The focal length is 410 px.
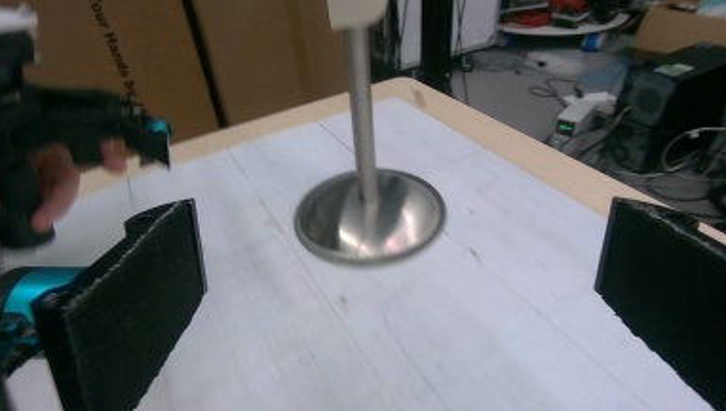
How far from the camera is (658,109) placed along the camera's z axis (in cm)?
136.8

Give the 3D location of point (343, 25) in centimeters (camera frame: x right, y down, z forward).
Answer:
(-1.5, -13.1, 29.7)

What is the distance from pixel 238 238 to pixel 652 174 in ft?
5.356

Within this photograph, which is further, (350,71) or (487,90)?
(487,90)

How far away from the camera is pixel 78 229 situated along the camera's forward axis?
41.9 centimetres

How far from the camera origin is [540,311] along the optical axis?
0.986 feet

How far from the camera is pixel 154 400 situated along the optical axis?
0.875 feet

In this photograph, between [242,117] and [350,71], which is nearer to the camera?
[350,71]

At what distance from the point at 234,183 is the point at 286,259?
0.148m

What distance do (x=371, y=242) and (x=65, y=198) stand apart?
0.769 feet

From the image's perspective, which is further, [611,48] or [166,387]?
[611,48]

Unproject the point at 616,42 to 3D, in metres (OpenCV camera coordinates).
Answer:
(1.631, -1.046, 2.655)

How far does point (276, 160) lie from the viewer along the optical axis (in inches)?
19.66

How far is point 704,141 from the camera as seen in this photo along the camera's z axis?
4.778 feet

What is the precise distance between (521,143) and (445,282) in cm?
25.1

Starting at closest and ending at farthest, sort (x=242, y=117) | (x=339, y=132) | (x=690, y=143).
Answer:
(x=339, y=132) < (x=690, y=143) < (x=242, y=117)

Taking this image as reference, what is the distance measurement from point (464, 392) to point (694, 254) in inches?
8.56

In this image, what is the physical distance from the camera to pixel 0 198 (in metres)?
0.250

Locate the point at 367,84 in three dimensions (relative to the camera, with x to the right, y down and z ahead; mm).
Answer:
(4, -95, 322)

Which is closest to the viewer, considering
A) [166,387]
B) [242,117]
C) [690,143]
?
[166,387]

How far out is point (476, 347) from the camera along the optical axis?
11.08 inches

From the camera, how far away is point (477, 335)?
288 mm

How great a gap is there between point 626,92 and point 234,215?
5.023 ft
